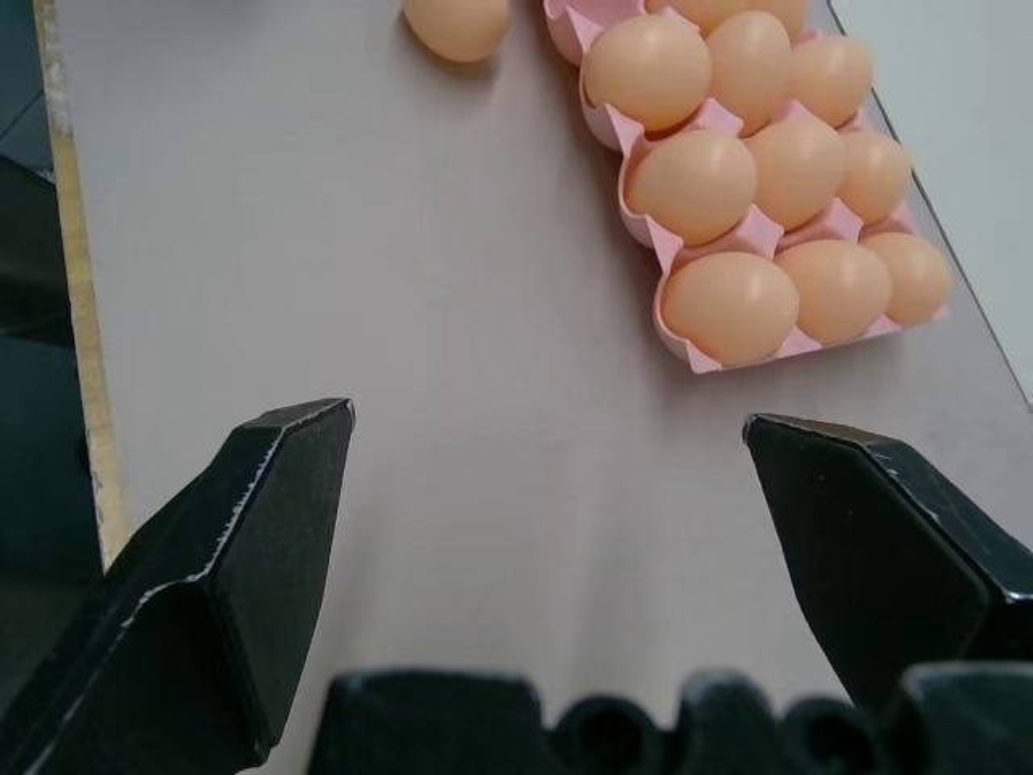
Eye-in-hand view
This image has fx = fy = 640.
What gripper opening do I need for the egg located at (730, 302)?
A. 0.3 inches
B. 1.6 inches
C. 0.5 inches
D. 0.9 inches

B.

